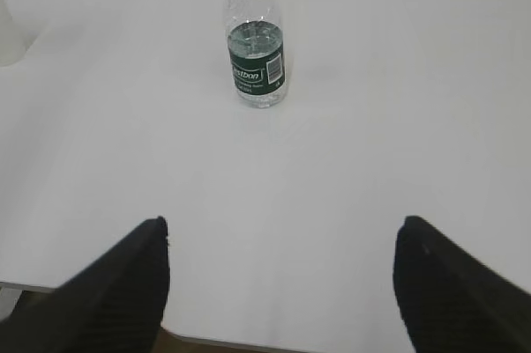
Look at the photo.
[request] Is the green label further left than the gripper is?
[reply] Yes
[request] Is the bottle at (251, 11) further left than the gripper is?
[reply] Yes
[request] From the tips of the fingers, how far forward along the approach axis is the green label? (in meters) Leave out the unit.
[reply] 0.340
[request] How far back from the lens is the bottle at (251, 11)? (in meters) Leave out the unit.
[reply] 0.406
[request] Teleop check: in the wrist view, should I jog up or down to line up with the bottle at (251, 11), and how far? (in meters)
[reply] 0.015 up
